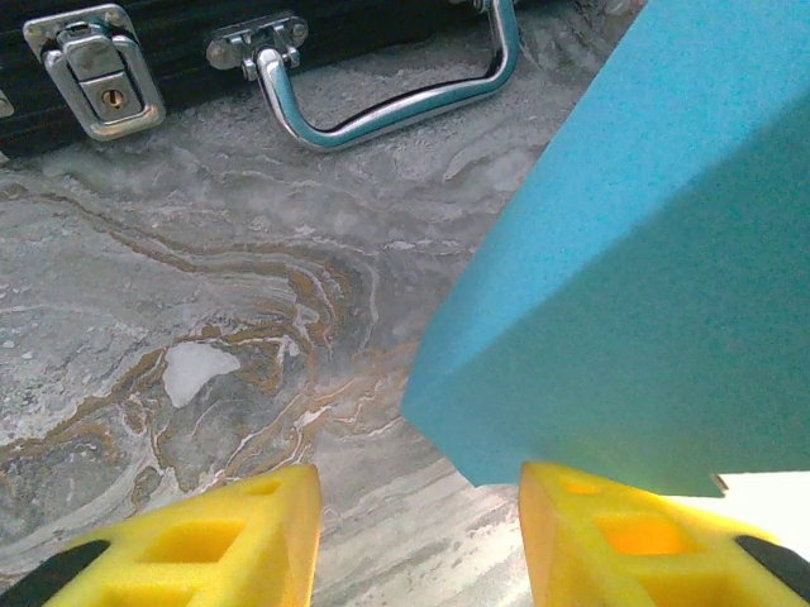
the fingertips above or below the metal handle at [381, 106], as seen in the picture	below
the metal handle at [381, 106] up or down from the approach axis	up
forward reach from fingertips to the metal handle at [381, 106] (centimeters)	13
